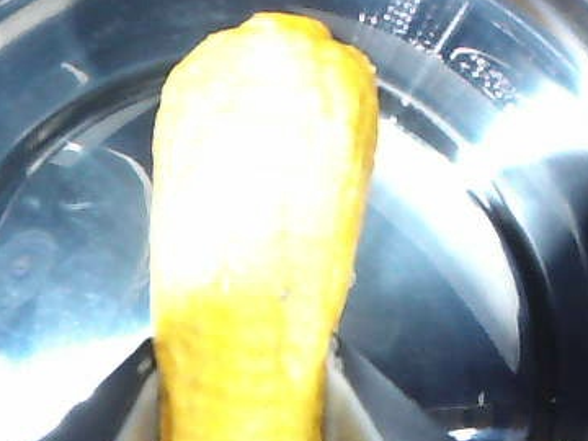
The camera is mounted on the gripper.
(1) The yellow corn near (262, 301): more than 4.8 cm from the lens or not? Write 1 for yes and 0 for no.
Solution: 1
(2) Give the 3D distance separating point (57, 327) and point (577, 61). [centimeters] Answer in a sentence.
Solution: It comes to 13.0 cm.
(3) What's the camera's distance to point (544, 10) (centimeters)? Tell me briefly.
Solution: Approximately 14.9 cm.
